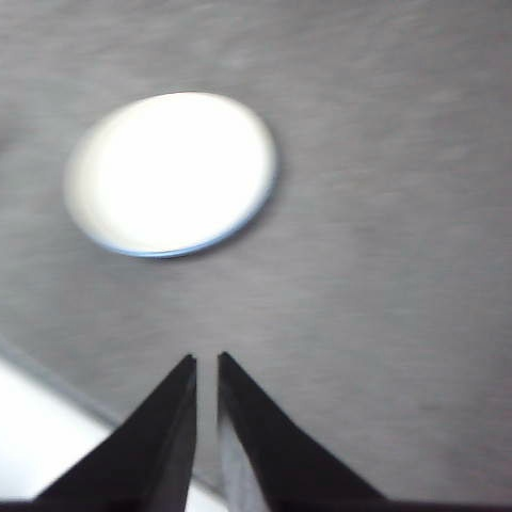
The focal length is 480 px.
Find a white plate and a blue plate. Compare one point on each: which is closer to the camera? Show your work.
White plate: at (170, 172), depth ≈ 51.8 cm
Blue plate: at (223, 236), depth ≈ 46.2 cm
Compare the depths: 46.2 < 51.8
Answer: blue plate
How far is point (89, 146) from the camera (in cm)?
55.8
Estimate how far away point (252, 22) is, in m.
0.639
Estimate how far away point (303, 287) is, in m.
0.429
